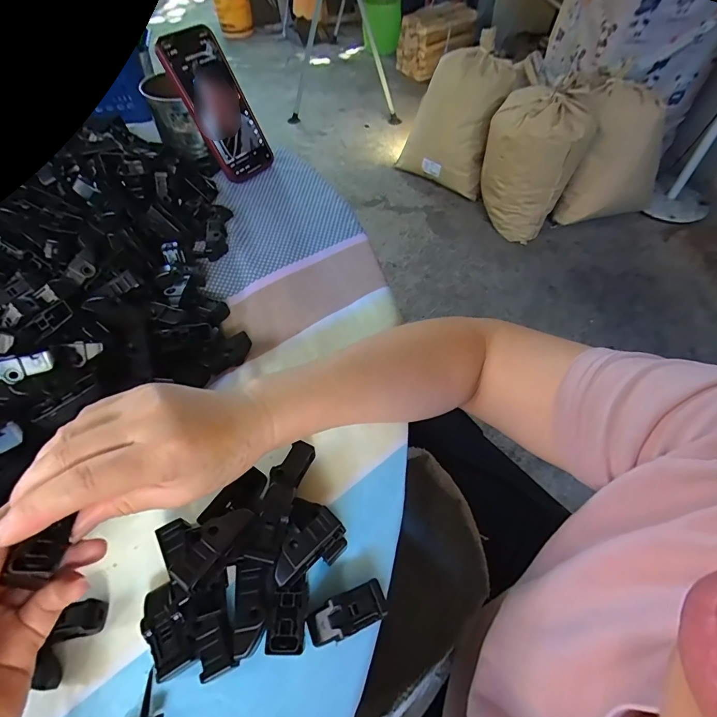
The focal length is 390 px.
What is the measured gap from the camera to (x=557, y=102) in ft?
4.478

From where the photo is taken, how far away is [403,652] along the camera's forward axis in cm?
47.3

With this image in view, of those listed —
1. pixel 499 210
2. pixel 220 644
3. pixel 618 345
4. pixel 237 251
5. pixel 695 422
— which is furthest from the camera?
pixel 499 210

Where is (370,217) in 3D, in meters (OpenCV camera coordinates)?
(0.055, -0.632, 1.749)

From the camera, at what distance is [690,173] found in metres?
1.808

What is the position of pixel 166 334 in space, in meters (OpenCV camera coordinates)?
(-0.159, -0.019, 0.323)

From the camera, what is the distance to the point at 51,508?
16.5 centimetres

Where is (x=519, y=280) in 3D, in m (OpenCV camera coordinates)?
(0.636, -0.307, 1.540)

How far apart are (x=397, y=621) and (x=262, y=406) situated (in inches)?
15.63

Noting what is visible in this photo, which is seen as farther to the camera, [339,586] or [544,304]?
[544,304]

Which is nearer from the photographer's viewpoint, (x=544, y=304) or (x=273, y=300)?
(x=273, y=300)

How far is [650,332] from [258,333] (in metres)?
1.654

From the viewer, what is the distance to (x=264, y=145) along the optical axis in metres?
0.531

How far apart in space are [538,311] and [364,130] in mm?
1597

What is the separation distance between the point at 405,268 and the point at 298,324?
1.315 meters

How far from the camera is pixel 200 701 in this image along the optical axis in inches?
8.75

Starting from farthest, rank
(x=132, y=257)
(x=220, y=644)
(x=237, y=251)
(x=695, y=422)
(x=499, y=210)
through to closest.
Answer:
(x=499, y=210)
(x=237, y=251)
(x=132, y=257)
(x=220, y=644)
(x=695, y=422)

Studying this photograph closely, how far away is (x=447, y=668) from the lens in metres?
0.413

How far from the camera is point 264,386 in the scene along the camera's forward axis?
0.854 feet

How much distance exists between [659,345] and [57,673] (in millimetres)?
1857

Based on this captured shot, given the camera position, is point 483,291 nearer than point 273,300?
No

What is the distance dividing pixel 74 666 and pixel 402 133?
2.396m

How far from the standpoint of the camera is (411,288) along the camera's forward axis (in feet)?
4.947
